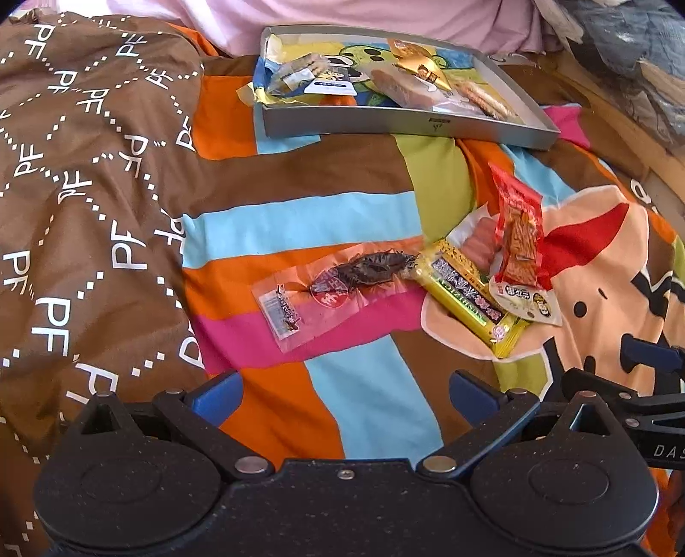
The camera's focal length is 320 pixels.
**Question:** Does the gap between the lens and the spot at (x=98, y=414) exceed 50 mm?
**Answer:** yes

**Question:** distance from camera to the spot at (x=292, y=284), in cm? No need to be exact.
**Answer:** 22 cm.

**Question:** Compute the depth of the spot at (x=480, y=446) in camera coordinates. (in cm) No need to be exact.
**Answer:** About 6 cm from the camera.

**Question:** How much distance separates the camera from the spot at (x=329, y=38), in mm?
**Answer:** The camera is 368 mm from the spot at (x=329, y=38).

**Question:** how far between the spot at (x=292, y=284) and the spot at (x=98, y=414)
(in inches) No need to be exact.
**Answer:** It comes to 6 in.

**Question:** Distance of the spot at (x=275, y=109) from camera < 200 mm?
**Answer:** no

